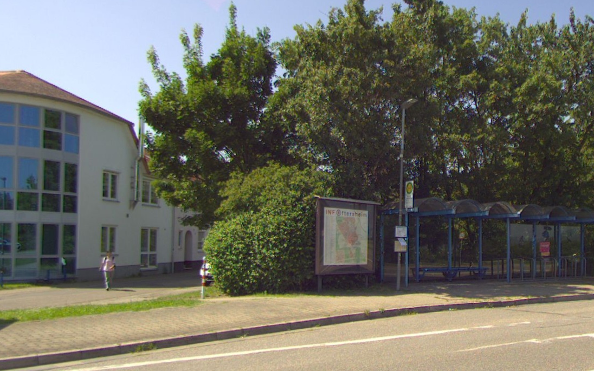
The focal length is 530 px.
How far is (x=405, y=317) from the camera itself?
34.1 ft

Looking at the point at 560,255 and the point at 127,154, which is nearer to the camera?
the point at 560,255

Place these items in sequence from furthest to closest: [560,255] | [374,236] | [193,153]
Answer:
1. [560,255]
2. [193,153]
3. [374,236]

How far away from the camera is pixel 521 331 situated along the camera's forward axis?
320 inches

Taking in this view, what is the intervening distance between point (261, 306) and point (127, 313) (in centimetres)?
257

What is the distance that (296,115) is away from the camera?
17162 millimetres

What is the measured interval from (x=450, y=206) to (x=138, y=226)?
70.3 feet

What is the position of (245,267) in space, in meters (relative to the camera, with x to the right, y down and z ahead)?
(-1.42, 2.25, 15.44)

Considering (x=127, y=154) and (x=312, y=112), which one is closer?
(x=312, y=112)

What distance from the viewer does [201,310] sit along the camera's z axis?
10.5 metres

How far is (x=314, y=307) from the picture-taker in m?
11.2

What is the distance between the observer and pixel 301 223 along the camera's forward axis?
47.3 feet

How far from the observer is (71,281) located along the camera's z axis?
83.9ft

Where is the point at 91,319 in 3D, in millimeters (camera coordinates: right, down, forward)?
(-3419, 2195, 9479)

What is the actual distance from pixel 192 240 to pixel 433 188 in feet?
75.6

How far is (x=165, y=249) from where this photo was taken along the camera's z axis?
35586mm

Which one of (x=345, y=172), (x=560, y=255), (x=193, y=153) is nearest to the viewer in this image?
(x=345, y=172)

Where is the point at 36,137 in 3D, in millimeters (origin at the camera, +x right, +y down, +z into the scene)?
(-11673, -2011, 26469)

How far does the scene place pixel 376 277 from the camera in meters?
17.9

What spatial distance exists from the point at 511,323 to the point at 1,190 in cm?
2393

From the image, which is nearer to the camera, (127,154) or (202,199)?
(202,199)

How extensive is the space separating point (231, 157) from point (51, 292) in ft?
26.4

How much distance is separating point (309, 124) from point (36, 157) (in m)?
16.0
